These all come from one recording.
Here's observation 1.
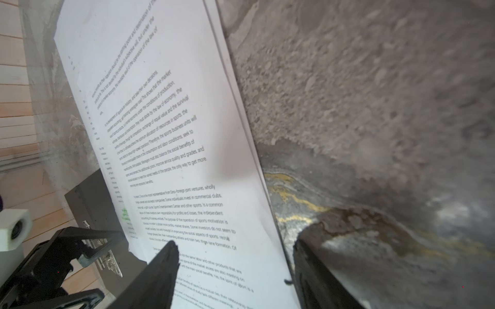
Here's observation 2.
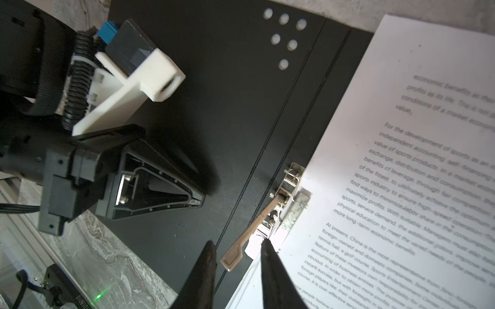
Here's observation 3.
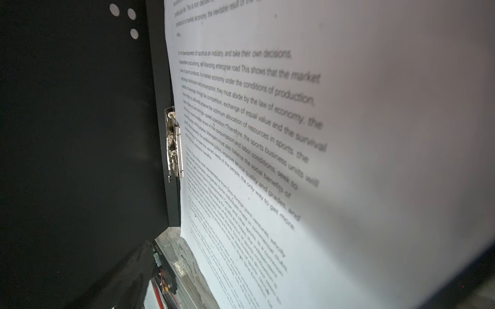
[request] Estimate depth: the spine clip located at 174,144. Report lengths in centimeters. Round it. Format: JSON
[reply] {"value_cm": 21}
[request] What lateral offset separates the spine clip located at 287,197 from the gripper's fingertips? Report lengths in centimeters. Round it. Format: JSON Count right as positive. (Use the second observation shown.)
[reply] {"right_cm": 5}
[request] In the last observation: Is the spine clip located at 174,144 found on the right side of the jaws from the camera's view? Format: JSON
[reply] {"value": false}
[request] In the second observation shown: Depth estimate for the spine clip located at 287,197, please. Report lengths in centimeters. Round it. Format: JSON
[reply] {"value_cm": 16}
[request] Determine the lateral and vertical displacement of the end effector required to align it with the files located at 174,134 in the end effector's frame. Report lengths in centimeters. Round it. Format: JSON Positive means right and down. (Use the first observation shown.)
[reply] {"right_cm": -4, "down_cm": -4}
